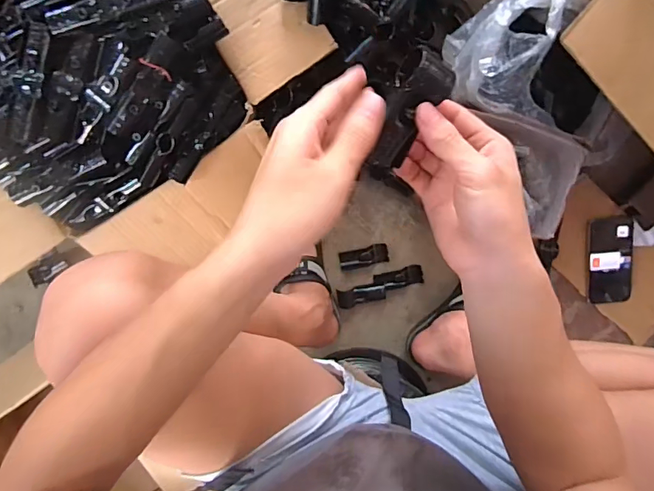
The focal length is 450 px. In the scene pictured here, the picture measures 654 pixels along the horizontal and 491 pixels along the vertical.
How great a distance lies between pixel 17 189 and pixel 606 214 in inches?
33.72

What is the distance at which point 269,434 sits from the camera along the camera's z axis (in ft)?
1.536

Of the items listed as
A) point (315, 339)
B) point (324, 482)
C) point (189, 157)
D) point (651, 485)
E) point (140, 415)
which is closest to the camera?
point (140, 415)

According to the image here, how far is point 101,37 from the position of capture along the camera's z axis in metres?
0.505

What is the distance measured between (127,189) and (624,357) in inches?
24.78

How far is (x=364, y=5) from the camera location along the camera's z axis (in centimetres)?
55.1

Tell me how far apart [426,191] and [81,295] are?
0.286 metres

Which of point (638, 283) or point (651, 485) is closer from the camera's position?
point (651, 485)

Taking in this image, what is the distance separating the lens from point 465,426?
0.524m

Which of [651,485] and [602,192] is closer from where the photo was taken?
[651,485]

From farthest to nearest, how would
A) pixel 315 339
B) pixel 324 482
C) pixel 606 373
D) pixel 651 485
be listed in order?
pixel 315 339 → pixel 606 373 → pixel 651 485 → pixel 324 482

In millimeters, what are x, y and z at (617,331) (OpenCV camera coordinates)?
(499, 148, 769)

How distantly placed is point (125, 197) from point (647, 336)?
858mm

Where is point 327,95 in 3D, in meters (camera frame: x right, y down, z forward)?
(0.001, -0.102, 0.304)

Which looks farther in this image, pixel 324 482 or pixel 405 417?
pixel 405 417

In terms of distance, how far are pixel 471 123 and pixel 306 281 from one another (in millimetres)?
403

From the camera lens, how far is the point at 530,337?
34.1 centimetres

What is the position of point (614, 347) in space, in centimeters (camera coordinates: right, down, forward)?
(31.7, 11.2, 49.4)

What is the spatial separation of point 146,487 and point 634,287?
897mm

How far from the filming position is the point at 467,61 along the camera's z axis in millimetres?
634

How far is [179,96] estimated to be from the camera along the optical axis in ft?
1.730

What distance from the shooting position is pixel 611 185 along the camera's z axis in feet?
2.414

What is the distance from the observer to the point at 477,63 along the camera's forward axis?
608 mm
